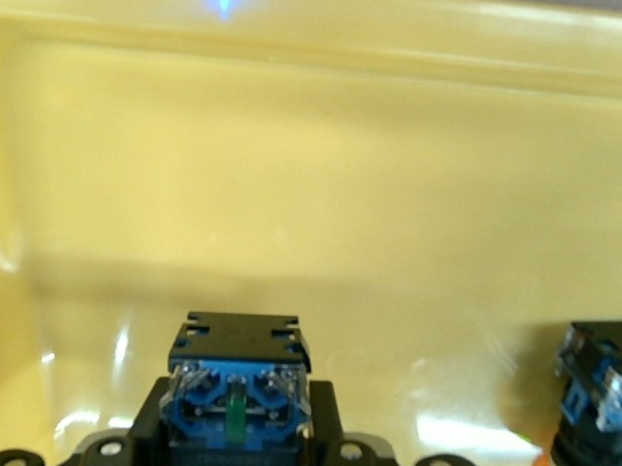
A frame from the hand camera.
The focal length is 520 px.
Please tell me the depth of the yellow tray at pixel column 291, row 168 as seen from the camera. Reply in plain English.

16.0 centimeters, roughly.

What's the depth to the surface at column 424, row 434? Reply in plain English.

About 22.5 centimeters.

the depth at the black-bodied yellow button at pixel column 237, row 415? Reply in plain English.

Maybe 12.6 centimeters.

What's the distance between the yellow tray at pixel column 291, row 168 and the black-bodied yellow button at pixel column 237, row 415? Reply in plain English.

I get 7.4 centimeters.

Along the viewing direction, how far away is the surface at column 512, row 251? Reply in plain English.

Its depth is about 18.4 centimeters.

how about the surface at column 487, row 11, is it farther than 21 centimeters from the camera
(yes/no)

no

